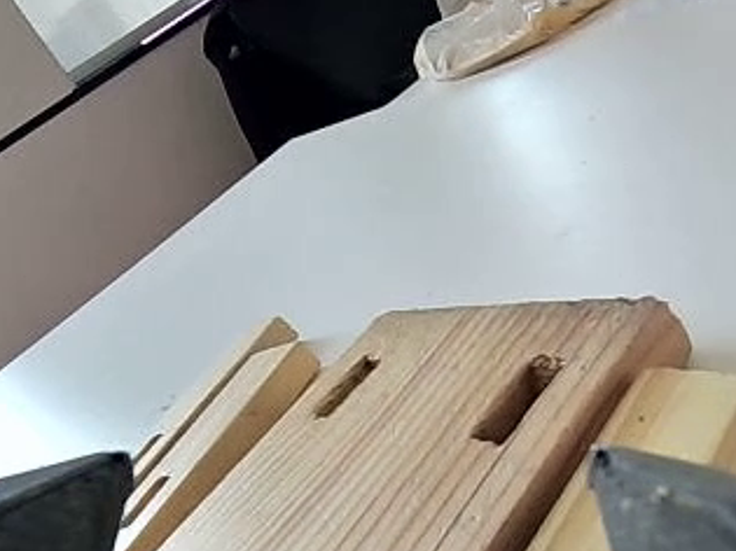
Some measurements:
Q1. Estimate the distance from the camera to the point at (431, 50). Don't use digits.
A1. seventy-six centimetres

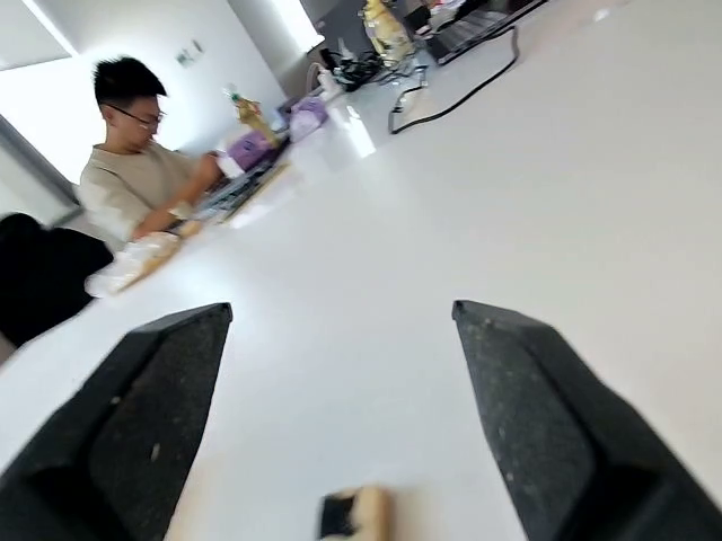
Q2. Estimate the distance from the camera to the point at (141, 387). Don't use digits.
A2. six centimetres

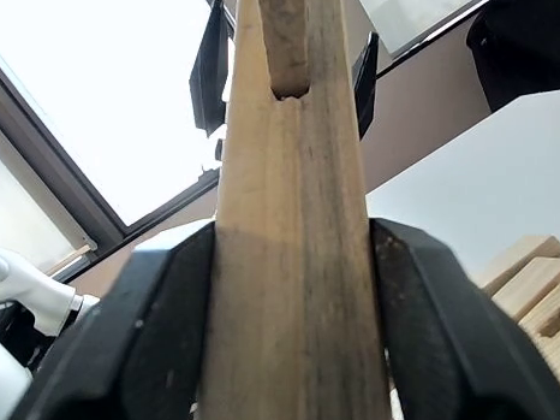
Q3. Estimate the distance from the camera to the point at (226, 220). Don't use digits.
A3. ten centimetres

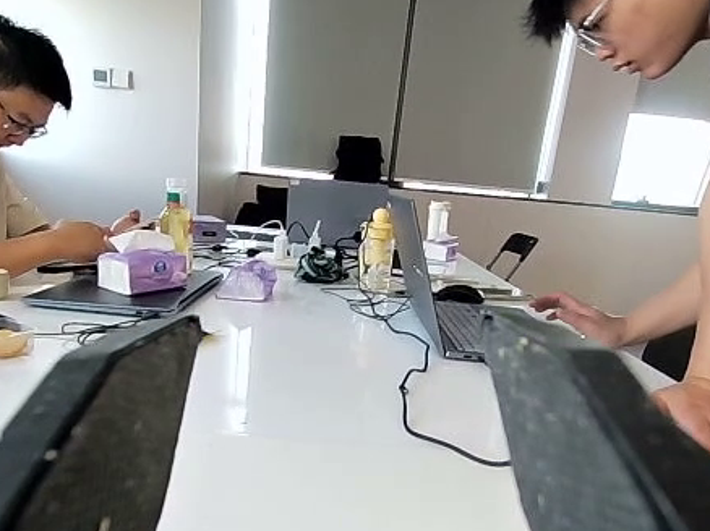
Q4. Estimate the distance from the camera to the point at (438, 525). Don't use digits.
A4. thirty-five centimetres

